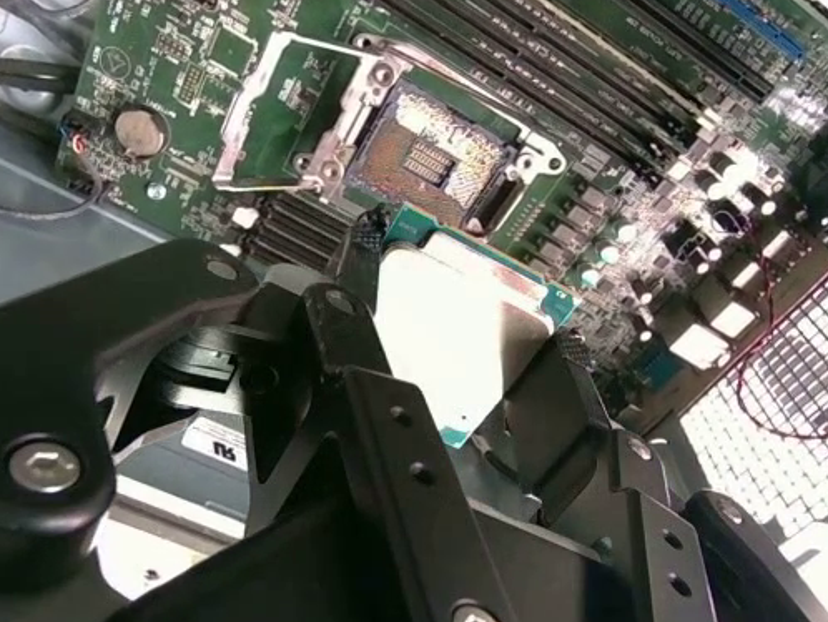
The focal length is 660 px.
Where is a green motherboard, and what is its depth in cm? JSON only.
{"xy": [557, 102], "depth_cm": 27.0}
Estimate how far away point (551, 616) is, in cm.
8.0
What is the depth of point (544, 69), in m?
0.262
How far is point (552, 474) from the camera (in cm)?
13.1
